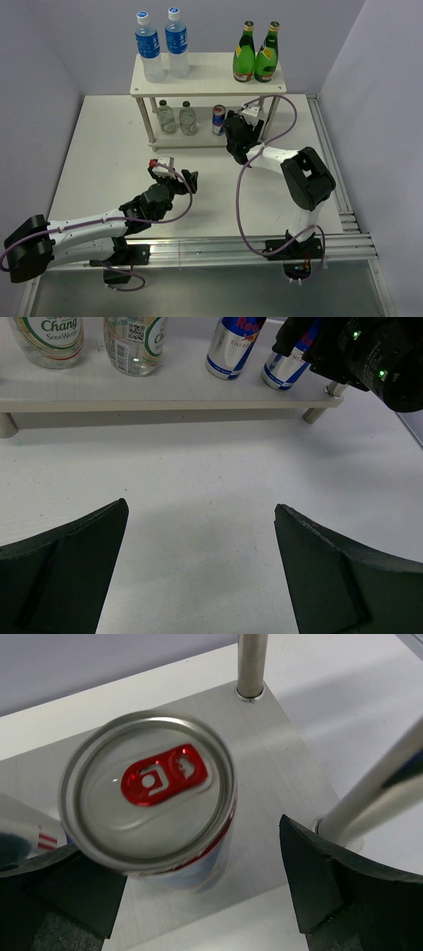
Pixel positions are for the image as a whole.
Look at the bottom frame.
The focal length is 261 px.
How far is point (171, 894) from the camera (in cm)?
18.5
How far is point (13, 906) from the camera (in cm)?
6.2
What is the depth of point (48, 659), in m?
0.31
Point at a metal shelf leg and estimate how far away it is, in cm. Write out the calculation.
Position in the image: (249, 664)
Edges: (237, 666), (264, 669)
Apparent size = √((264 − 237)² + (669 − 666)²) = 27 px
True size ≈ 2.3 cm
Depth = focal length × true size ÷ apparent size = 261 × 2.3 ÷ 27 = 22.2 cm
